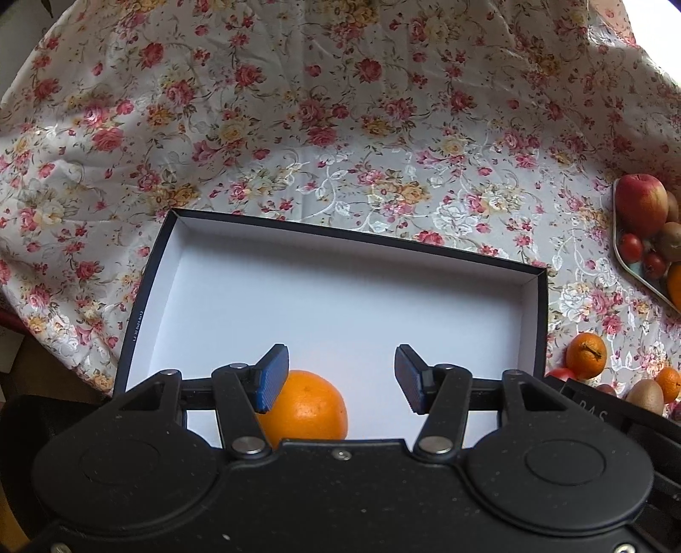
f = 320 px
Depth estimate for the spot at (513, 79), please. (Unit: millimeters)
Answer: Its depth is about 266 mm.
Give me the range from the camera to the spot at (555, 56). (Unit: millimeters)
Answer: It's roughly 229 mm from the lens.
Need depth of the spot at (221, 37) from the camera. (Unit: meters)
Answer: The camera is 0.213 m from the spot at (221, 37).
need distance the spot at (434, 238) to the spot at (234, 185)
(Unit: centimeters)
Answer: The distance is about 20.6 cm.
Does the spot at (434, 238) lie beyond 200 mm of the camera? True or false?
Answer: true
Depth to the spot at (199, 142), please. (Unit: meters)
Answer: Maybe 0.263 m.
